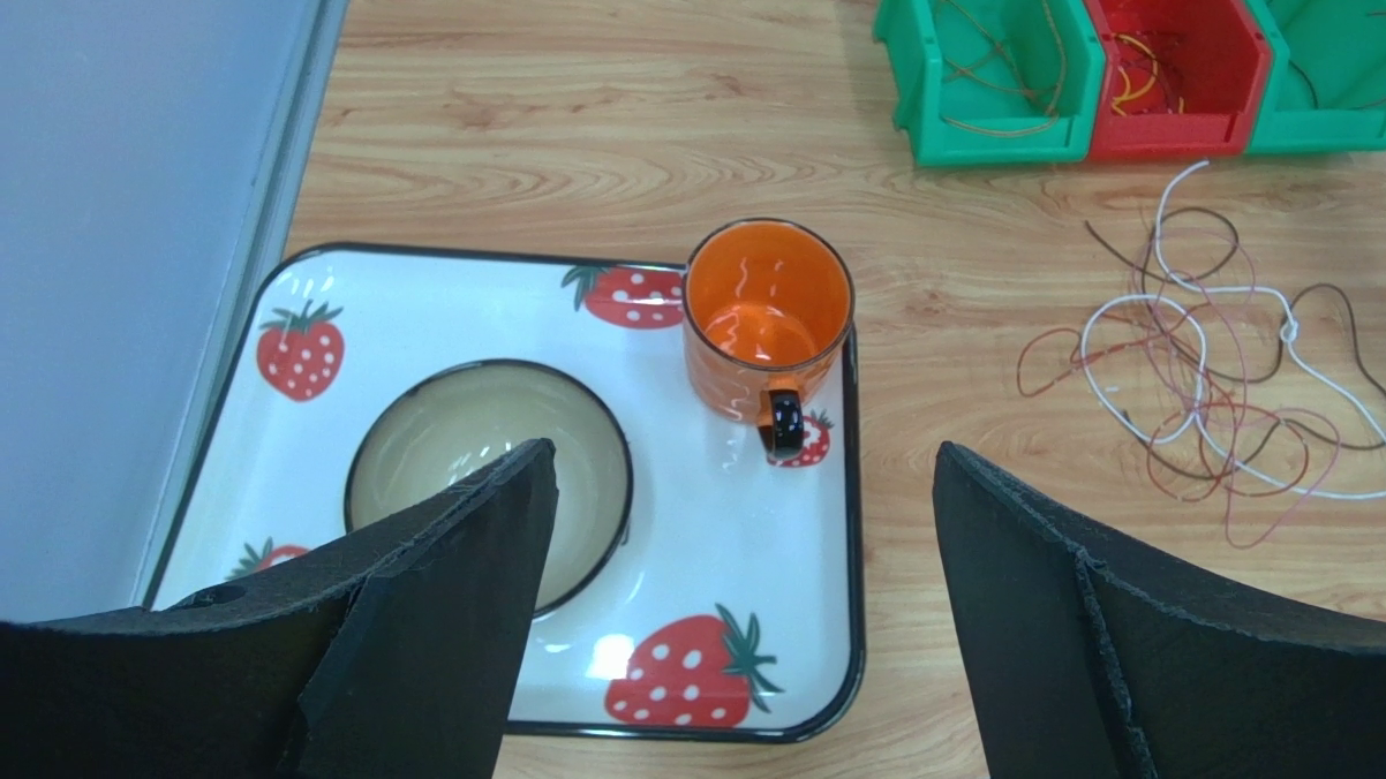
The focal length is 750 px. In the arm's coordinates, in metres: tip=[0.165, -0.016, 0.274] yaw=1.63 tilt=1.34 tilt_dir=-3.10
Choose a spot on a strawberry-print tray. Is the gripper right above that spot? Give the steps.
Strawberry-print tray: at (705, 644)
Going straight down, the gripper lands at: (712, 639)
Offset right in the image ~ -0.003 m
Offset up in the image ~ -0.003 m
Image right, in the arm's axes = (cos(yaw), sin(yaw)) = (cos(1.63), sin(1.63)) = (-0.059, 0.998)
Image up, in the arm's axes = (-sin(yaw), cos(yaw)) = (-0.998, -0.059)
Move = offset right * image right + offset up * image up = -0.003 * (-0.059, 0.998) + (-0.003) * (-0.998, -0.059) = (0.003, -0.003) m
New position = tip + move = (0.165, -0.016) + (0.003, -0.003) = (0.168, -0.019) m
Distance to move = sqrt(0.003**2 + (-0.003)**2) = 0.004 m
Lined up (within 0.02 m)? 0.004 < 0.02, so yes
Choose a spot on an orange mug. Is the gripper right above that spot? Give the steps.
Orange mug: at (770, 293)
Going straight down, the gripper lands at: (712, 639)
Offset right in the image ~ 0.029 m
Offset up in the image ~ 0.194 m
Image right, in the arm's axes = (cos(yaw), sin(yaw)) = (cos(1.63), sin(1.63)) = (-0.059, 0.998)
Image up, in the arm's axes = (-sin(yaw), cos(yaw)) = (-0.998, -0.059)
Move = offset right * image right + offset up * image up = 0.029 * (-0.059, 0.998) + 0.194 * (-0.998, -0.059) = (-0.195, 0.017) m
New position = tip + move = (0.165, -0.016) + (-0.195, 0.017) = (-0.030, 0.001) m
Distance to move = sqrt((-0.195)**2 + 0.017**2) = 0.196 m
Lined up (within 0.02 m)? 0.196 >= 0.02, so no
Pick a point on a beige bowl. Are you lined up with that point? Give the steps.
Beige bowl: at (489, 406)
Going straight down, the gripper lands at: (712, 639)
Offset right in the image ~ -0.116 m
Offset up in the image ~ 0.102 m
Image right, in the arm's axes = (cos(yaw), sin(yaw)) = (cos(1.63), sin(1.63)) = (-0.059, 0.998)
Image up, in the arm's axes = (-sin(yaw), cos(yaw)) = (-0.998, -0.059)
Move = offset right * image right + offset up * image up = -0.116 * (-0.059, 0.998) + 0.102 * (-0.998, -0.059) = (-0.095, -0.122) m
New position = tip + move = (0.165, -0.016) + (-0.095, -0.122) = (0.070, -0.138) m
Distance to move = sqrt((-0.095)**2 + (-0.122)**2) = 0.155 m
Lined up (within 0.02 m)? 0.155 >= 0.02, so no
